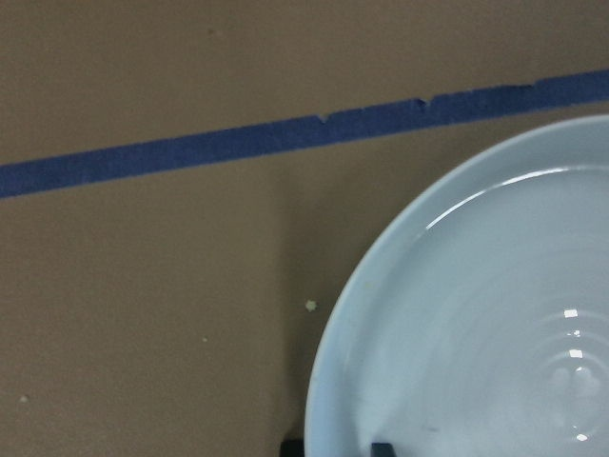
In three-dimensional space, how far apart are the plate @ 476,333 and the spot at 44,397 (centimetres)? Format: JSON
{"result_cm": 14.2}
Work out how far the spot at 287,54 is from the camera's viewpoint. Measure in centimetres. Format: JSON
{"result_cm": 13.5}
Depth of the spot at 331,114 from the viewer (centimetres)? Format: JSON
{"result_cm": 13.7}
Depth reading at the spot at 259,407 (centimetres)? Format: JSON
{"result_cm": 14.7}
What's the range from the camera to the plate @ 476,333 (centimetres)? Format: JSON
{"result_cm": 14.5}
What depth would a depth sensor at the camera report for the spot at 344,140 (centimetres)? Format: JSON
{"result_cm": 13.9}
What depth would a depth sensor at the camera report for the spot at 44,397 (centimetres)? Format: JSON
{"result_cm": 14.2}
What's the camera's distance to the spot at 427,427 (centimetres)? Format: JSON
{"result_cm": 14.7}
